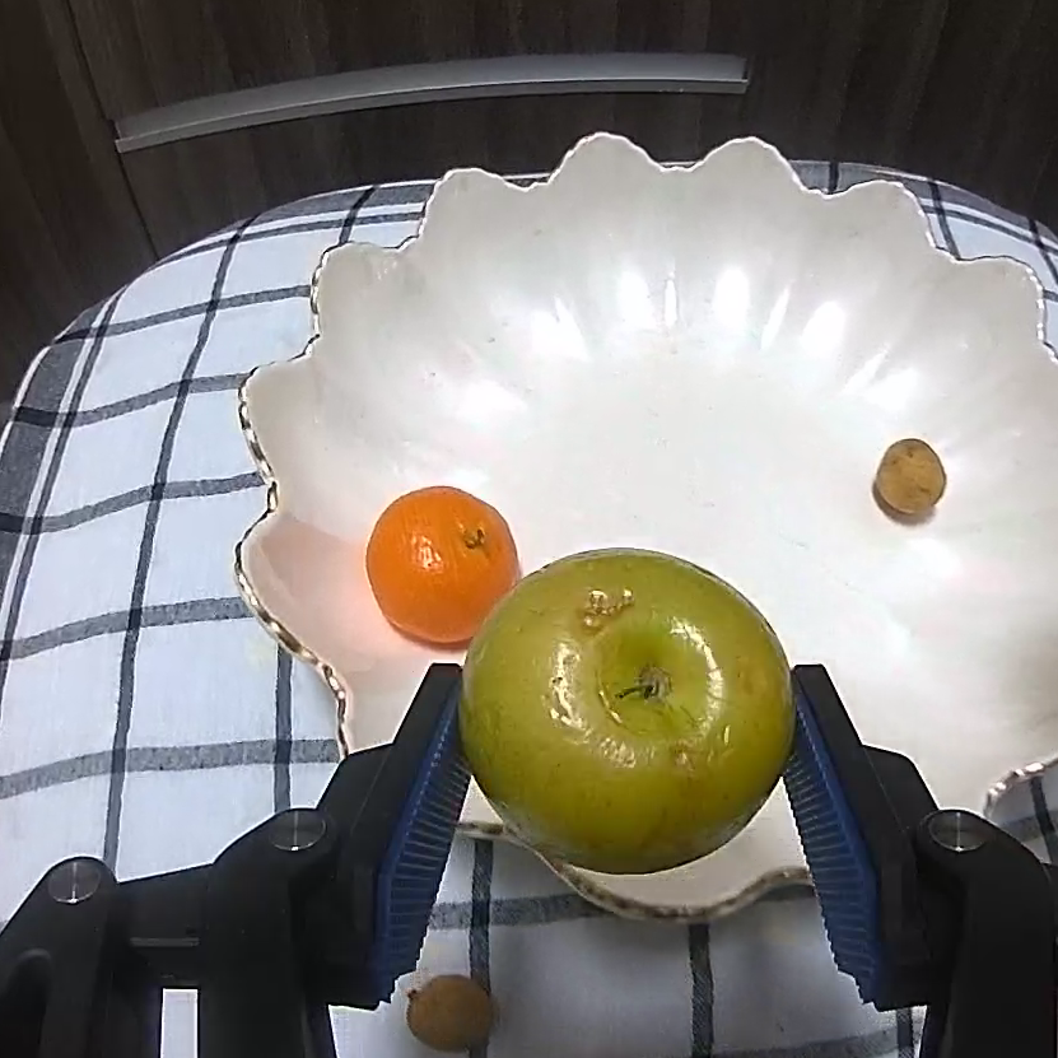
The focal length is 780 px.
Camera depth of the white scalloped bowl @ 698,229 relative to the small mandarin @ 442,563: farther.
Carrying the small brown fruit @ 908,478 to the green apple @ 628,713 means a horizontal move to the left in the frame.
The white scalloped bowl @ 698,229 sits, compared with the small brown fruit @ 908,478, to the left in the photo.
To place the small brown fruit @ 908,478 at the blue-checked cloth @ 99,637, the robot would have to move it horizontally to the left in the image.
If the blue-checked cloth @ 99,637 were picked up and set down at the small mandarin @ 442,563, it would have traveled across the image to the right.
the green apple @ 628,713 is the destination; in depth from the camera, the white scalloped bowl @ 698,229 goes closer
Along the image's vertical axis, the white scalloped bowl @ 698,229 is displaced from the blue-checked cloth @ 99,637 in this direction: up.
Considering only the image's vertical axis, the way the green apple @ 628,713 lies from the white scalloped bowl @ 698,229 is down.
